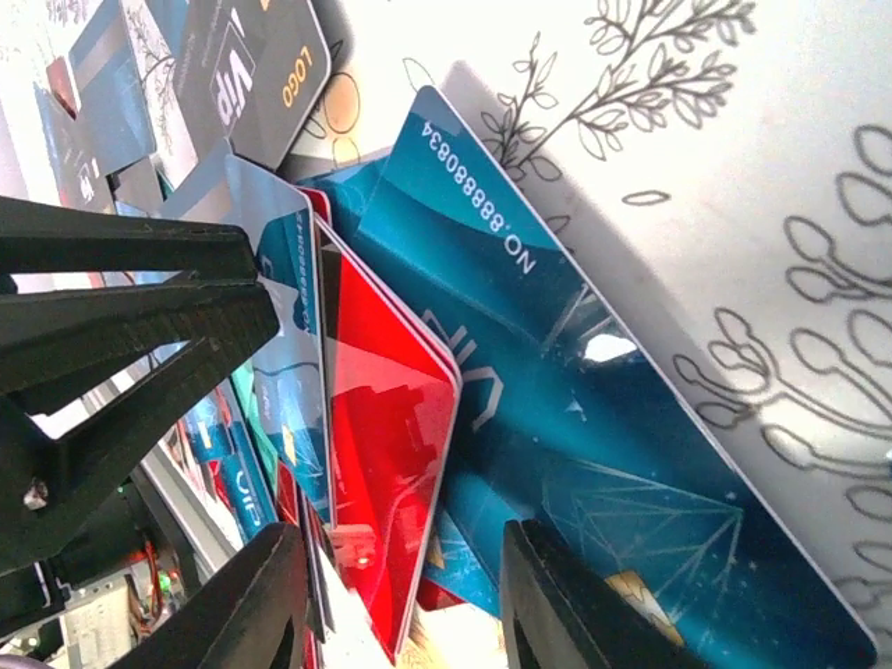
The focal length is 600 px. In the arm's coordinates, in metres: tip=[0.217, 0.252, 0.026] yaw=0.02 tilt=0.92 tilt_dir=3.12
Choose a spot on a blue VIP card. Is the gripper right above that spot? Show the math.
Blue VIP card: pixel (583, 453)
Spot straight below the gripper: (472, 519)
Error right in the picture ≈ 0.018 m
Error up in the picture ≈ 0.023 m
Picture right, in the arm's axes = (cos(yaw), sin(yaw)) = (cos(0.02), sin(0.02)) = (1.000, 0.020)
Picture up, in the arm's axes = (-sin(yaw), cos(yaw)) = (-0.020, 1.000)
Move = error right × picture right + error up × picture up = 0.018 × (1.000, 0.020) + 0.023 × (-0.020, 1.000) = (0.018, 0.023) m
Target = tip + move = (0.217, 0.252) + (0.018, 0.023) = (0.235, 0.275) m
Length of the move = √(0.018² + 0.023²) = 0.029 m
Lined up (within 0.02 m)? 0.029 ≥ 0.02, so no
